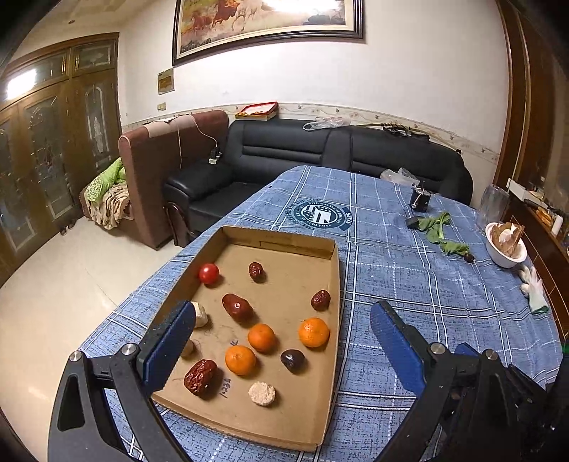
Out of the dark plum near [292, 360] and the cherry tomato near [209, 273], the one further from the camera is the cherry tomato.
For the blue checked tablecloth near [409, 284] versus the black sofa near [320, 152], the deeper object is the black sofa.
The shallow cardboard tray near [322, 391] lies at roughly 18.7 centimeters from the camera.
